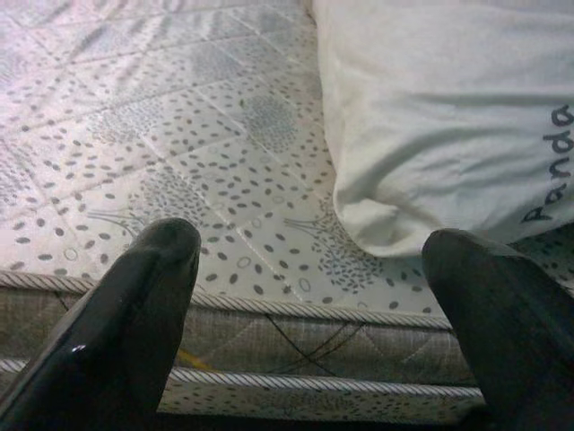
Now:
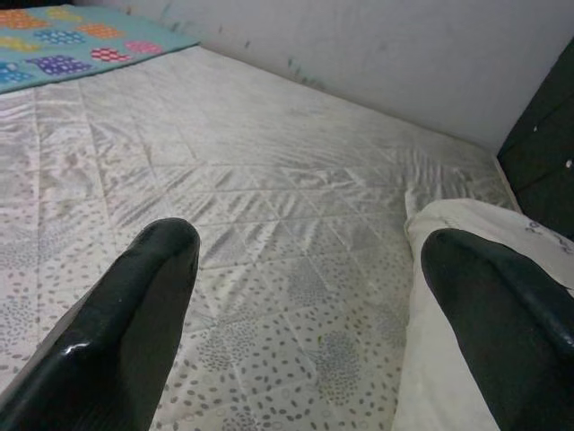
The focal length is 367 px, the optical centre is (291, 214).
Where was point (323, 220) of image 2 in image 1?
[221, 10]
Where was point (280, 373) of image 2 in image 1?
[201, 134]
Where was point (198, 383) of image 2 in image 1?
[98, 157]
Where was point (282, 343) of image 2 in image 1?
[196, 111]
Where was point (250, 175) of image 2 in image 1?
out of view
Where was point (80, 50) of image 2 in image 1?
out of view
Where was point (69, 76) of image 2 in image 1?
out of view
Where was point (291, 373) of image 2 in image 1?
[215, 133]
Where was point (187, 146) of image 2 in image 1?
out of view
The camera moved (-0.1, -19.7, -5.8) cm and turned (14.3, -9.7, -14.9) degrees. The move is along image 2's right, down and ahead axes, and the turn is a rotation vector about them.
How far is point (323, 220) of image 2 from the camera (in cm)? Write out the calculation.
Same point in image 1: (221, 10)
Lens distortion: small
Without the rotation = (221, 10) rotated by (-14.3, 9.7, 14.9) degrees = (325, 115)
Disparity in y = 115 - 220 = -105 px
Pixels from centre = 115 - 214 = -99 px
Depth = (focal length × move down - pixels from centre × move ahead) / disparity = (367 × (-19.7) - (-99) × (-5.8)) / (-105) = (-7229.9 - 574.2) / (-105) = -7804.1 / (-105) = 74.3 cm
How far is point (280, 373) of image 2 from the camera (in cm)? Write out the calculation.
Same point in image 1: (201, 134)
Lens distortion: small
Without the rotation = (201, 134) rotated by (-14.3, 9.7, 14.9) degrees = (277, 215)
Disparity in y = 215 - 373 = -158 px
Pixels from centre = 215 - 214 = 1 px
Depth = (focal length × move down - pixels from centre × move ahead) / disparity = (367 × (-19.7) - 1 × (-5.8)) / (-158) = (-7229.9 - (-5.8)) / (-158) = -7224.1 / (-158) = 45.7 cm
